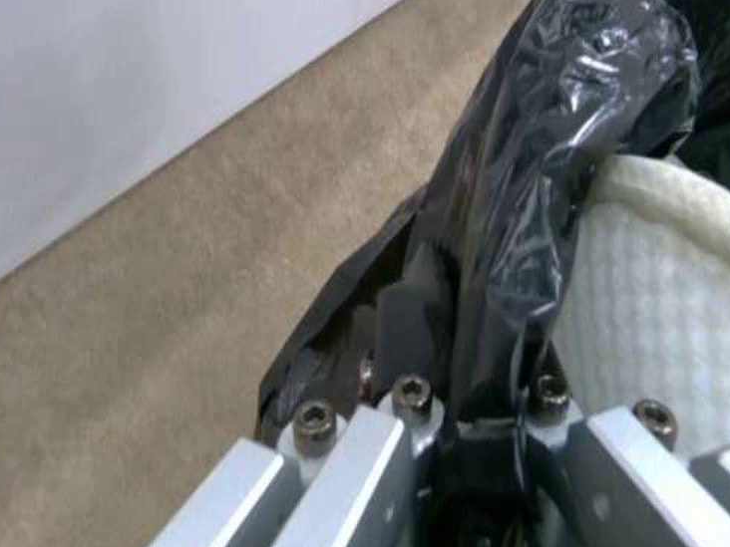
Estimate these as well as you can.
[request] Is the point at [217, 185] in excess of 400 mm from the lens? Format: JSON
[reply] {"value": true}
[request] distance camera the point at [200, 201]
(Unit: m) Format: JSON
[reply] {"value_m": 0.601}
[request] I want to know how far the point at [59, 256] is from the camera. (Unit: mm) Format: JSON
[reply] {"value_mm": 525}
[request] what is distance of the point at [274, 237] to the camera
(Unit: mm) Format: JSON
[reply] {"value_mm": 615}
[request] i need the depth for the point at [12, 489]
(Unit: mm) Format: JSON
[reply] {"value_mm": 436}
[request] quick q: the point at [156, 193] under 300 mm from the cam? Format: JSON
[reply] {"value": false}
